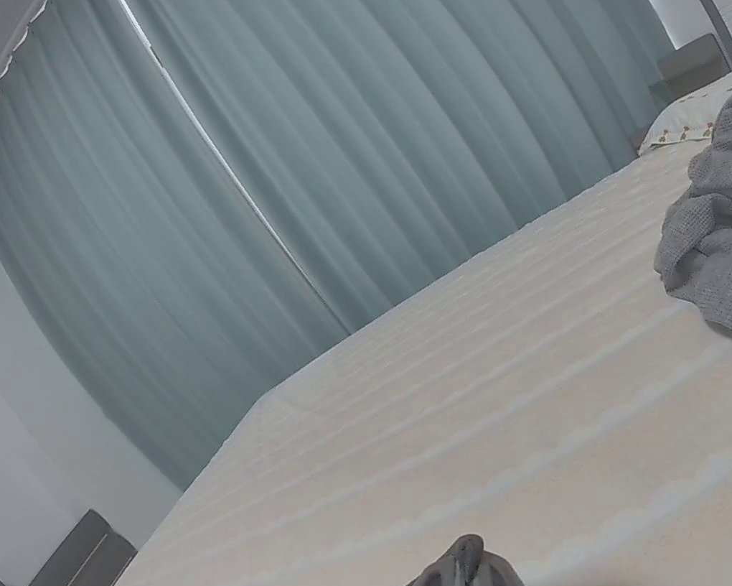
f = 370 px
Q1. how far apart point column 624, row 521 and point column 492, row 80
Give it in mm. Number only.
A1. 1459

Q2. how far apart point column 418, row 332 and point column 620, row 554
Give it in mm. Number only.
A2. 620

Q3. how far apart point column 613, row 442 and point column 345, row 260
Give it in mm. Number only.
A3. 1364

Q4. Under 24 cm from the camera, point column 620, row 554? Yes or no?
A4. yes

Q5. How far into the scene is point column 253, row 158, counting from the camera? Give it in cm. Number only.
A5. 150.0

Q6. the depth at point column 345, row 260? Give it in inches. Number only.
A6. 59.2

